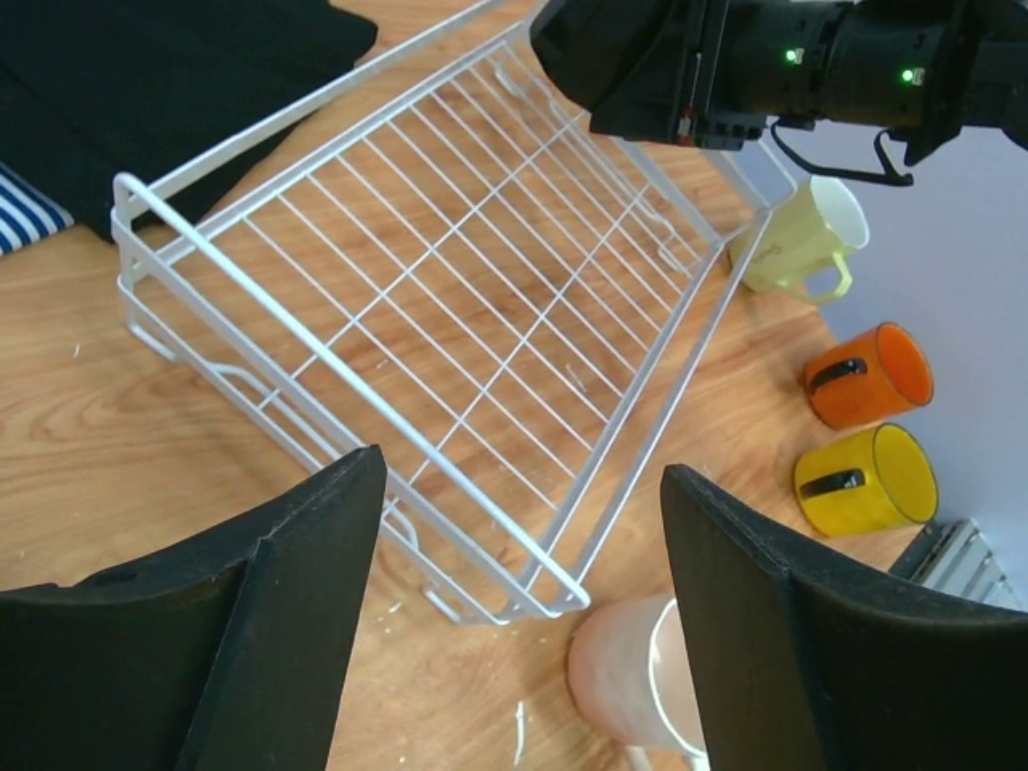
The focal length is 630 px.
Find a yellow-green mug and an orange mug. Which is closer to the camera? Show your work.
Yellow-green mug: pixel (864, 482), depth ≈ 51.0 cm
Orange mug: pixel (872, 378), depth ≈ 57.8 cm
Comparison: 51.0 < 57.8
Answer: yellow-green mug
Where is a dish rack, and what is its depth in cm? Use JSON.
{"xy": [458, 289], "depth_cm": 46.5}
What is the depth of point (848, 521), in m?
0.54
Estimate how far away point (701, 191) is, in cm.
67.6
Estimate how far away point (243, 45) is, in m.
0.40
